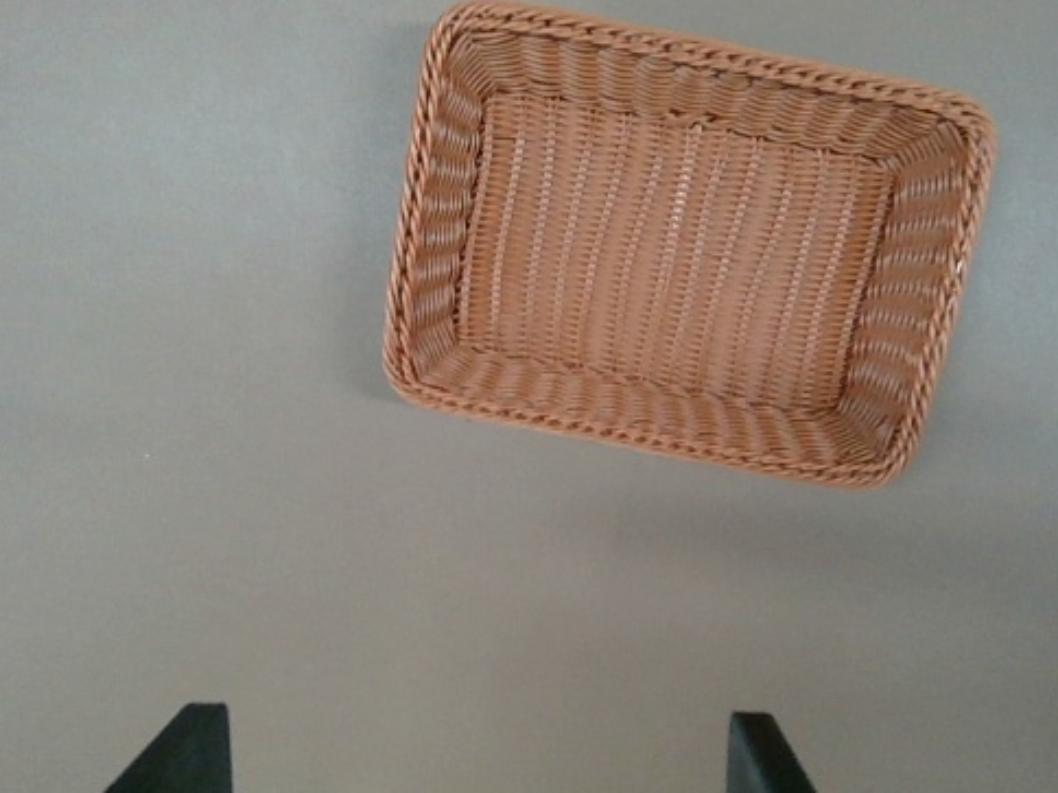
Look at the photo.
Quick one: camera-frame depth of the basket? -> 0.572 meters.
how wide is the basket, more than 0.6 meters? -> No.
